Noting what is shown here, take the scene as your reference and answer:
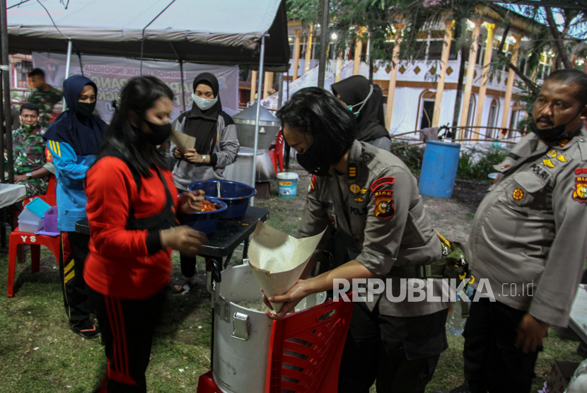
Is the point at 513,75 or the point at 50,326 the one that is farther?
the point at 513,75

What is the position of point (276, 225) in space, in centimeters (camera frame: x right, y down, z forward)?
(-26, 45, 582)

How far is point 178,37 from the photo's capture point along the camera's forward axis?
15.5 feet

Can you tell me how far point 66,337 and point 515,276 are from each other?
3.13 metres

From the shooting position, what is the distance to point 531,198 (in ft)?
6.11

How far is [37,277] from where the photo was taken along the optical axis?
12.7 feet

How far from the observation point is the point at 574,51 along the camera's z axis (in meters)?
6.91

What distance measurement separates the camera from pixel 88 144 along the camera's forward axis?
2922 mm

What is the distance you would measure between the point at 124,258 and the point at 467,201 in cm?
795

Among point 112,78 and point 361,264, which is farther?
point 112,78

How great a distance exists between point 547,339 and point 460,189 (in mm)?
6363

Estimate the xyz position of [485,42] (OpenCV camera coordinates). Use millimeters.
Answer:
(9660, -7774, 19250)

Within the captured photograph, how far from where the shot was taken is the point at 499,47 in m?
9.80

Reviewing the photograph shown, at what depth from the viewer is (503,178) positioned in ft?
6.90

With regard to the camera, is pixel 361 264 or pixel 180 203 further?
pixel 180 203

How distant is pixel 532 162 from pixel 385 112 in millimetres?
18635

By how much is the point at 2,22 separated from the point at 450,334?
5.20 m

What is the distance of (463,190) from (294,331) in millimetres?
8738

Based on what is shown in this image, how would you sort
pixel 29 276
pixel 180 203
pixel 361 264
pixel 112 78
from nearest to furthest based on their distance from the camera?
1. pixel 361 264
2. pixel 180 203
3. pixel 29 276
4. pixel 112 78

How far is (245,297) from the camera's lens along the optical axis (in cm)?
223

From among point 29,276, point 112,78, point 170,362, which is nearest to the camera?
point 170,362

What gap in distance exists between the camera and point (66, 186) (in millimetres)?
2873

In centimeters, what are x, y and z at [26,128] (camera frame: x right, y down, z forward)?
(-316, -81, 453)
